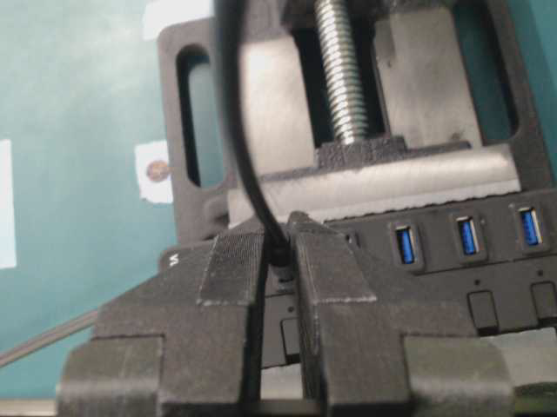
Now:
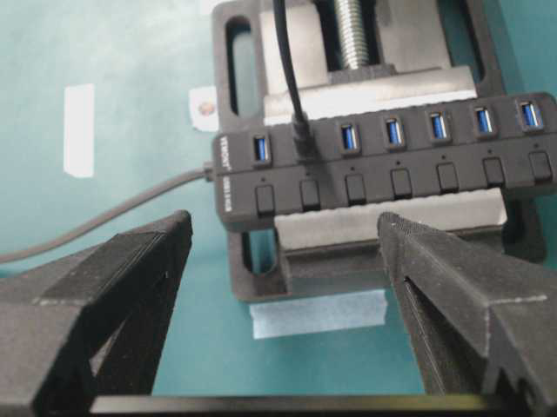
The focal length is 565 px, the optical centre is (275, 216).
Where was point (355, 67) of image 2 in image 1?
[351, 139]
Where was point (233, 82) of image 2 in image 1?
[191, 135]
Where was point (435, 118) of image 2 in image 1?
[463, 223]
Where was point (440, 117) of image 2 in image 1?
[470, 222]
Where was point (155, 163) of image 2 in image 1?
[94, 249]
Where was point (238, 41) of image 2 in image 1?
[194, 75]
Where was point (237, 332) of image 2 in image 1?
out of view
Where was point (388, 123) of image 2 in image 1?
[399, 232]
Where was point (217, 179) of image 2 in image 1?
hidden
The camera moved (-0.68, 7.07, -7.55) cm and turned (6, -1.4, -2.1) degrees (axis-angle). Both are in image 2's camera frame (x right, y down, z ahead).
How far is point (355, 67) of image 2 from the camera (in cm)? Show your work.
Match in image 1: (351, 139)
Lens distortion: small
Corrected for the turn = (351, 139) rotated by (-6, 1.4, 2.1) degrees = (366, 202)
Disparity in y = 202 - 67 = 135 px
Pixels from centre = 202 - 216 = -14 px
Depth = (focal length × move down - pixels from centre × move ahead) / disparity = (565 × 7.07 - (-14) × (-7.55)) / 135 = (3994.55 - 105.7) / 135 = 3888.85 / 135 = 28.8 cm
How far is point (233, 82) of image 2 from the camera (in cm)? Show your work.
Match in image 1: (191, 135)
Lens distortion: small
Corrected for the turn = (191, 135) rotated by (-6, 1.4, 2.1) degrees = (208, 192)
Disparity in y = 192 - 82 = 110 px
Pixels from centre = 192 - 216 = -24 px
Depth = (focal length × move down - pixels from centre × move ahead) / disparity = (565 × 7.07 - (-24) × (-7.55)) / 110 = (3994.55 - 181.2) / 110 = 3813.35 / 110 = 34.7 cm
